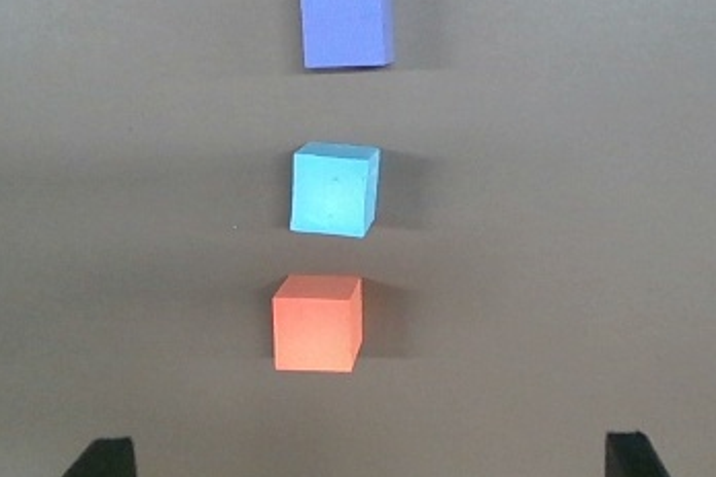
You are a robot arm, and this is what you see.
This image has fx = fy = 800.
Question: Please work out how wide the blue block at [334, 175] is. I need it in millimeters. Format: JSON
Answer: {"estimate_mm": 63}

Question: For my lab report, what is the width of the orange block at [317, 309] in millimeters? Format: JSON
Answer: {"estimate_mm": 68}

Question: How far away from the viewer does the blue block at [334, 175] sit in millimeters? Format: JSON
Answer: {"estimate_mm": 605}

